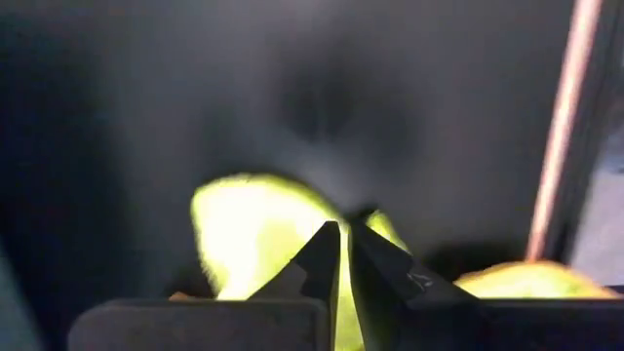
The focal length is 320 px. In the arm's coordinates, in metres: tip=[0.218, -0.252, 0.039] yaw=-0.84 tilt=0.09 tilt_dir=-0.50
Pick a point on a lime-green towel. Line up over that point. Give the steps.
Lime-green towel: pixel (255, 226)
Spot straight below the gripper: (329, 193)
Gap right in the picture ≈ -0.033 m
Gap up in the picture ≈ -0.011 m
Picture right, in the arm's axes = (cos(yaw), sin(yaw)) = (cos(-0.84), sin(-0.84)) = (0.667, -0.745)
Picture up, in the arm's axes = (-sin(yaw), cos(yaw)) = (0.745, 0.667)
Move = gap right * picture right + gap up * picture up = -0.033 * (0.667, -0.745) + (-0.011) * (0.745, 0.667) = (-0.030, 0.017) m
Goal = tip + move = (0.218, -0.252) + (-0.030, 0.017) = (0.188, -0.235) m
Distance to move = sqrt((-0.030)^2 + 0.017^2) = 0.034 m
Lined up before moving (within 0.02 m)? 0.034 >= 0.02, so no
